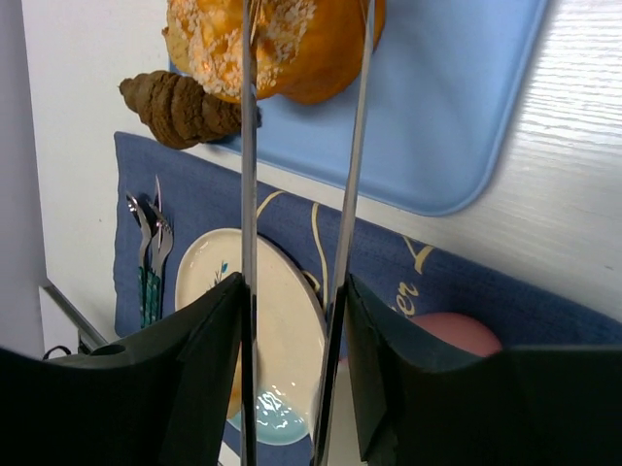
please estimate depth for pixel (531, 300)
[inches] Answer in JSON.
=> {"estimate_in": 8.0}
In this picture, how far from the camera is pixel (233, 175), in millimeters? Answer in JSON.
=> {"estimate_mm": 338}
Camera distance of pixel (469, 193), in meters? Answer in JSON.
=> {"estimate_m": 0.211}
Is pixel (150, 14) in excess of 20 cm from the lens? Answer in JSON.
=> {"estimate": true}
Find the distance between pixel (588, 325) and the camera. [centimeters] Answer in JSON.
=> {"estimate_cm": 18.7}
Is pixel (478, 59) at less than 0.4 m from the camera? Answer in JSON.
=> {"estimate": true}
